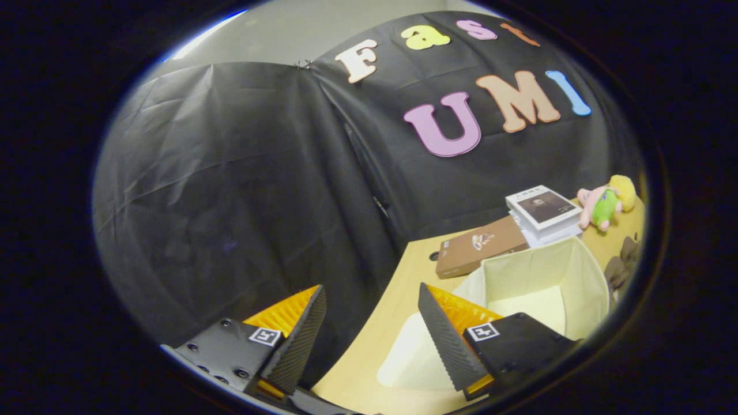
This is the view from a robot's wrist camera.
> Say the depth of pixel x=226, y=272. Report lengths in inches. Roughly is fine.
The distance between the lens and pixel x=226, y=272 is 15 in.
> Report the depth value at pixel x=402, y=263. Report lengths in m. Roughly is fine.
Along the camera's viewing axis, pixel x=402, y=263 is 0.72 m out.
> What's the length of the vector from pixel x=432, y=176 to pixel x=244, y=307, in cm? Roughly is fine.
The actual distance between pixel x=432, y=176 and pixel x=244, y=307 is close to 97 cm.
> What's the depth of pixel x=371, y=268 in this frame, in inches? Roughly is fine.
Pixel x=371, y=268 appears at a camera distance of 34 in.
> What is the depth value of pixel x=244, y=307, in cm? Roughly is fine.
Pixel x=244, y=307 has a depth from the camera of 39 cm.
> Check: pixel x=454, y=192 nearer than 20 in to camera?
no
